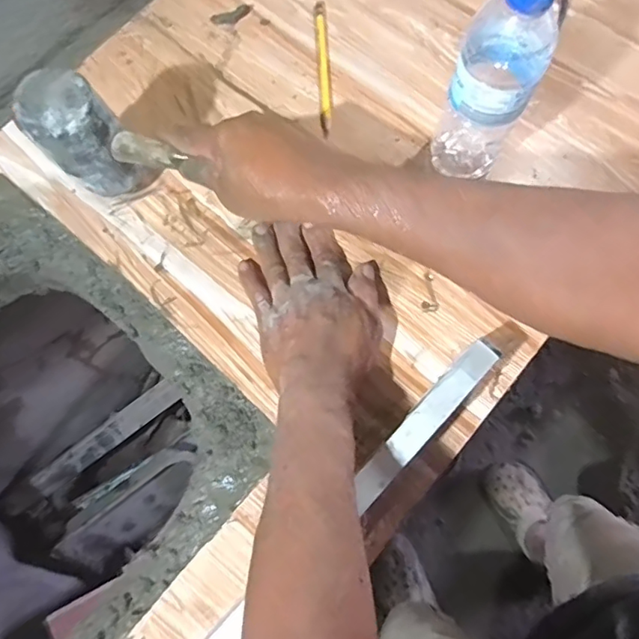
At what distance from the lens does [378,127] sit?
0.541 meters

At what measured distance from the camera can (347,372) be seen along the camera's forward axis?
42.5cm

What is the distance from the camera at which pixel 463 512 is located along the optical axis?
1.340 metres

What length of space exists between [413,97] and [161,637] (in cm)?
53.8

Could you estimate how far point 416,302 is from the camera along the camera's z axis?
0.495 m

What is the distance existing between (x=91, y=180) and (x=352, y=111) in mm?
263

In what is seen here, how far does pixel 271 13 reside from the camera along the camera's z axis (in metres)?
0.583

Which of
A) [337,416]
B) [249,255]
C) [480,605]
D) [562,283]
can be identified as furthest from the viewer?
[480,605]

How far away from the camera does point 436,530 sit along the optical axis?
52.43 inches

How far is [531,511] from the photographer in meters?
1.289

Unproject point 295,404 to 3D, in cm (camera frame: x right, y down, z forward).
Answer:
(-1.7, 6.3, 40.8)

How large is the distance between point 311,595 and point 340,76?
481 millimetres

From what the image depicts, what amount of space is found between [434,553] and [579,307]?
3.838 ft

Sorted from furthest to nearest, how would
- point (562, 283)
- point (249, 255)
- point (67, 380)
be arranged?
1. point (67, 380)
2. point (249, 255)
3. point (562, 283)

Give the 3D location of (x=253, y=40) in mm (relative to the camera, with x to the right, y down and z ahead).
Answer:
(-71, -303, 574)

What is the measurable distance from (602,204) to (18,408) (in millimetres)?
1077

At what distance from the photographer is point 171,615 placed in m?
0.441

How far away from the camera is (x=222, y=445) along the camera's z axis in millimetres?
484

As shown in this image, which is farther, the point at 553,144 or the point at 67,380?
the point at 67,380

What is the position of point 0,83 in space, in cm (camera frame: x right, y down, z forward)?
(-32.6, -24.2, 54.8)

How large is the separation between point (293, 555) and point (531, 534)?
1.131 m

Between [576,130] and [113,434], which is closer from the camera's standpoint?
[576,130]

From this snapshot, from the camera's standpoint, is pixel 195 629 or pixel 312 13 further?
pixel 312 13
